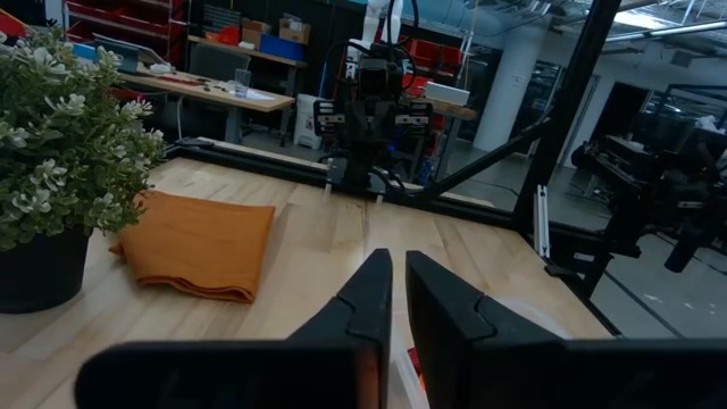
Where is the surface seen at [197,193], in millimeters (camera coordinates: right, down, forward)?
(-273, -23, 593)

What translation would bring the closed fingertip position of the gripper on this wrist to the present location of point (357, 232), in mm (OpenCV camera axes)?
(-24, 20, 484)

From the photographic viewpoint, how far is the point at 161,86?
6.930 feet

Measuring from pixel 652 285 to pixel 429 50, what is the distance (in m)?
3.392

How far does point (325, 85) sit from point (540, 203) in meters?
4.738

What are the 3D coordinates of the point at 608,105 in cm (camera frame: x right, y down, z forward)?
(318.9, -135.6, 479.4)

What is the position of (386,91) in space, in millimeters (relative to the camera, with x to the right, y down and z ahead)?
(32, -180, 567)

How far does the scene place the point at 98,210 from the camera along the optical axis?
9.99 inches

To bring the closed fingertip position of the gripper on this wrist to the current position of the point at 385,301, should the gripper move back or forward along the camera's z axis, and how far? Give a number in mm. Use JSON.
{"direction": "back", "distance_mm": 35}

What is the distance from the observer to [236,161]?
0.758 metres

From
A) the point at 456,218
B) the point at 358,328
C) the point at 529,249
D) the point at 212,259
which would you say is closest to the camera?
the point at 358,328

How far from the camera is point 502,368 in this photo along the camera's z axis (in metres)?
0.048

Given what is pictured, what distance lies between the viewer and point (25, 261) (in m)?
0.281

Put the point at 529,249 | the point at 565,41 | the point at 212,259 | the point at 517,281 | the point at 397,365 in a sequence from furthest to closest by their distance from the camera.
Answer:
the point at 565,41 > the point at 529,249 > the point at 517,281 > the point at 212,259 > the point at 397,365

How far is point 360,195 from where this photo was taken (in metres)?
0.769

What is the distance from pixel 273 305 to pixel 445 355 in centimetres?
33.4

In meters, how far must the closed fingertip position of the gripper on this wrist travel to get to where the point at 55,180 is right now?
0.237

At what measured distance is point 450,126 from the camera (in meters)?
2.852

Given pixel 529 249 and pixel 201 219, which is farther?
pixel 529 249

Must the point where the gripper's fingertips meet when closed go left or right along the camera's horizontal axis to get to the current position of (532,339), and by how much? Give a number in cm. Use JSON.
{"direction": "right", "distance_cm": 1.6}

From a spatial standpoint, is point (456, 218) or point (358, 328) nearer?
point (358, 328)

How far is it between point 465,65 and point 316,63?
6.619ft

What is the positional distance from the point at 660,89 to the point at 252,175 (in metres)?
5.732

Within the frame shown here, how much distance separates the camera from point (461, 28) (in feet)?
15.950

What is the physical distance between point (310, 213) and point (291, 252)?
150 millimetres

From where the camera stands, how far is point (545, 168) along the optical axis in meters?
0.748

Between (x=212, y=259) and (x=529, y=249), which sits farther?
(x=529, y=249)
